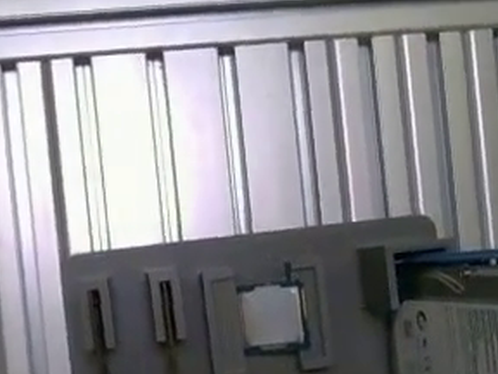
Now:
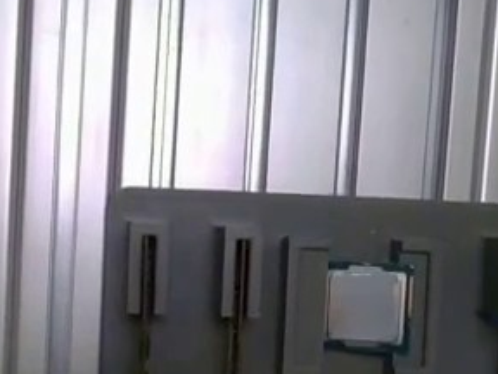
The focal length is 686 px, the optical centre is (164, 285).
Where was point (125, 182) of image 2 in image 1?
[73, 251]
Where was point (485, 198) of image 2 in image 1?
[355, 217]
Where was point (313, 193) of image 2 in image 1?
[217, 235]
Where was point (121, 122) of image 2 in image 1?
[62, 205]
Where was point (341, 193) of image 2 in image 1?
[242, 232]
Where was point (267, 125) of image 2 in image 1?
[174, 189]
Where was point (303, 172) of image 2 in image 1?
[211, 220]
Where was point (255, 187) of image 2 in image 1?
[175, 238]
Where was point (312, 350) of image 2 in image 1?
[235, 357]
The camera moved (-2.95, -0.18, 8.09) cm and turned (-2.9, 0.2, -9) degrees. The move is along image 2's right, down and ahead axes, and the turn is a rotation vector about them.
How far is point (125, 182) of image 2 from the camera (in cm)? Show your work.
In image 1: (73, 251)
Lens distortion: small
Without the rotation = (73, 251) rotated by (2.9, -0.2, 9) degrees = (79, 202)
Parallax in x = 79 - 125 = -46 px
Pixels from centre = 79 - 164 = -85 px
Depth = (focal length * move right - pixels from centre * move ahead) / parallax = (686 * (-2.95) - (-85) * 8.09) / (-46) = (-2023.7 - (-687.65)) / (-46) = -1336.05 / (-46) = 29.0 cm
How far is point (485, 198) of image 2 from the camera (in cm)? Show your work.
In image 1: (355, 217)
Lens distortion: small
Without the rotation = (355, 217) rotated by (2.9, -0.2, 9) degrees = (364, 213)
Parallax in x = 364 - 485 = -121 px
Pixels from centre = 364 - 164 = 200 px
Depth = (focal length * move right - pixels from centre * move ahead) / parallax = (686 * (-2.95) - 200 * 8.09) / (-121) = (-2023.7 - 1618) / (-121) = -3641.7 / (-121) = 30.1 cm
